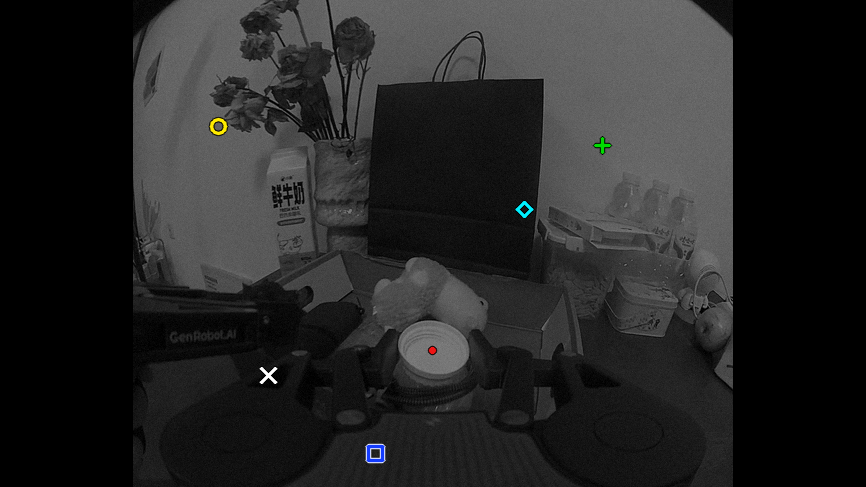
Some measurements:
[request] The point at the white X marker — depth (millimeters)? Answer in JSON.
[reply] {"estimate_mm": 72}
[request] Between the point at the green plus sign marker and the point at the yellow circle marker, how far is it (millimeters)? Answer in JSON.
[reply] {"estimate_mm": 1034}
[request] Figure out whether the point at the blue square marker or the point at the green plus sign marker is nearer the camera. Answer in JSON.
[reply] {"estimate": "point at the blue square marker"}
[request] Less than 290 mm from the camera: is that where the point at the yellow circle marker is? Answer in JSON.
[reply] {"estimate": false}
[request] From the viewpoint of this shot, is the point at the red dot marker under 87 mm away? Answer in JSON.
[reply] {"estimate": false}
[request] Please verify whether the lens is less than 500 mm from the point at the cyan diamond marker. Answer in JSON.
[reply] {"estimate": true}
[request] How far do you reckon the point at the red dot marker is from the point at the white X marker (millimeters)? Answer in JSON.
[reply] {"estimate_mm": 72}
